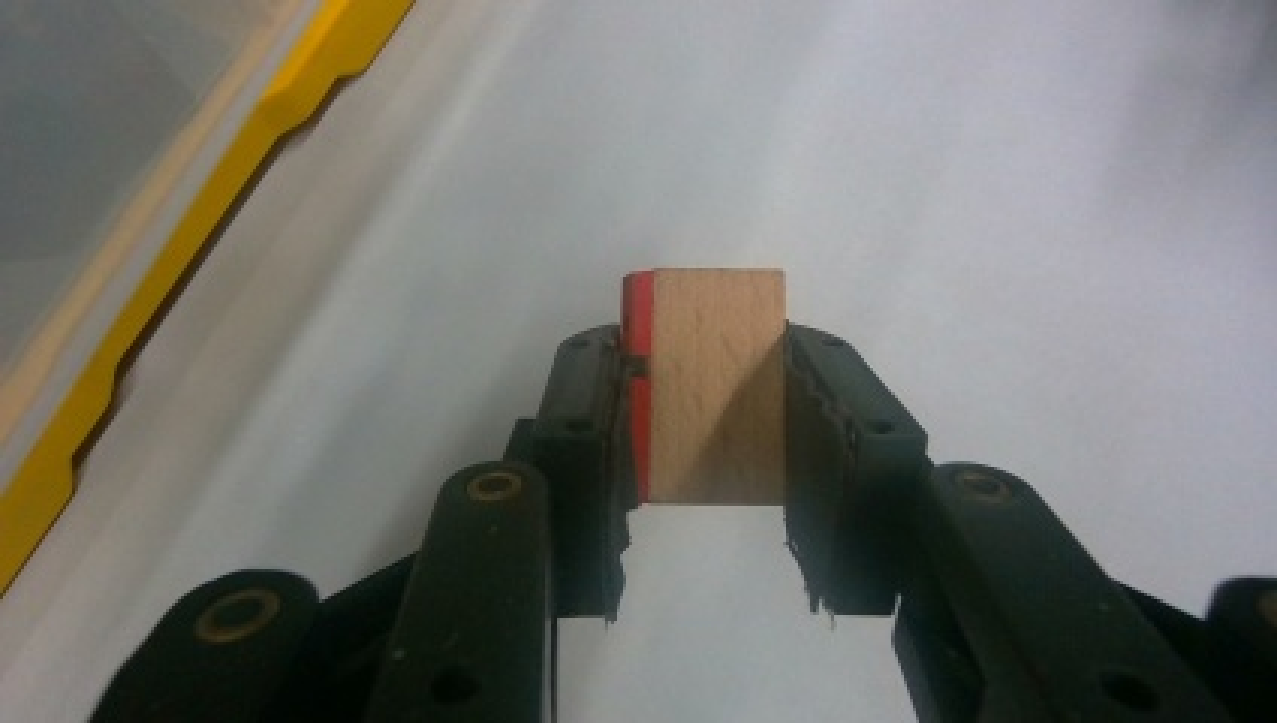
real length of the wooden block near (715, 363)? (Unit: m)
0.030
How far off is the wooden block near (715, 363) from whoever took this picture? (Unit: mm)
86
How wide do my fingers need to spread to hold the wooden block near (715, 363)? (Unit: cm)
1.7
